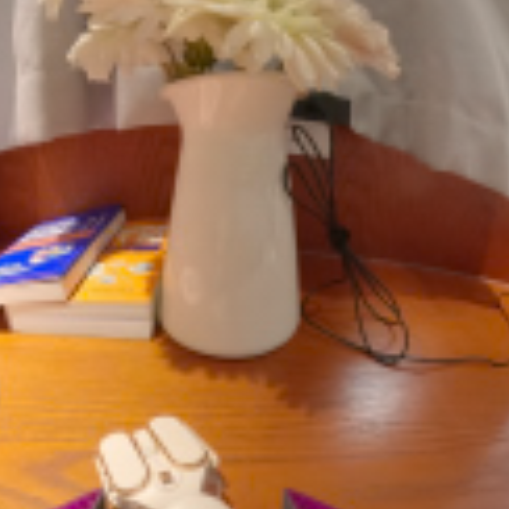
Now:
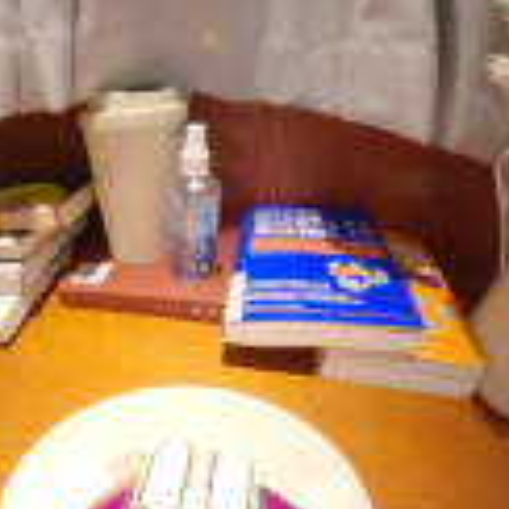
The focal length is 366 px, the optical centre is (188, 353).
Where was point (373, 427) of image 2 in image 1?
[34, 361]
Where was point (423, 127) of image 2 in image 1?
[36, 129]
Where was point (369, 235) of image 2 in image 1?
[98, 224]
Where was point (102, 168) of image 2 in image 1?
out of view
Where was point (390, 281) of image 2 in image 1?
[72, 251]
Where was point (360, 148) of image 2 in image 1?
[104, 156]
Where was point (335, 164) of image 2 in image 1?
[89, 176]
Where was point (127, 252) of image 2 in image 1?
out of view
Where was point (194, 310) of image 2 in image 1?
out of view
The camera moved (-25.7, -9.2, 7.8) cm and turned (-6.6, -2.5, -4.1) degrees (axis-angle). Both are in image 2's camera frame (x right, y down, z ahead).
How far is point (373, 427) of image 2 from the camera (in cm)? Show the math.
Same point in image 1: (34, 361)
Lens distortion: too large to triangulate
Depth by eye ≈ 23.5 cm
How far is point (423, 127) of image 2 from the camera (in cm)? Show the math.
Same point in image 1: (36, 129)
Lens distortion: too large to triangulate
Depth by eye ≈ 15.8 cm
